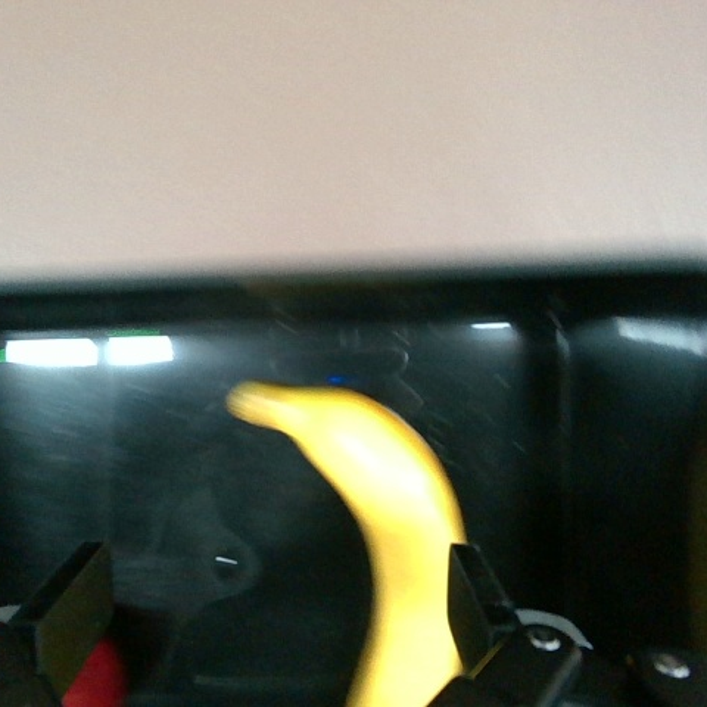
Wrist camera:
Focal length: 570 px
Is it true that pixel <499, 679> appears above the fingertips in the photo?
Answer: Nope.
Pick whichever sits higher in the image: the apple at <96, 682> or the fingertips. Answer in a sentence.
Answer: The fingertips are higher in the image.
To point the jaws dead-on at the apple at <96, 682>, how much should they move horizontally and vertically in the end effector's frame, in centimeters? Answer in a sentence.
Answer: The sideways and vertical offset from the gripper's axis to the apple at <96, 682> is 7.6 centimeters to the left and 7.0 centimeters down.
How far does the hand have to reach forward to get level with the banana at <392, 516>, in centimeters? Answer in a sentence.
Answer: The banana at <392, 516> lies ahead of the gripper tips, along the gripper axis, by 5.5 centimeters.
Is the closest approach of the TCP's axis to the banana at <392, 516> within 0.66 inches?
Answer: nope
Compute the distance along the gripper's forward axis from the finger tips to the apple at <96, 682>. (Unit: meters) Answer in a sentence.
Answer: Ignoring sideways offset, the apple at <96, 682> is ahead of the fingertips along the tool axis by 0.053 meters.
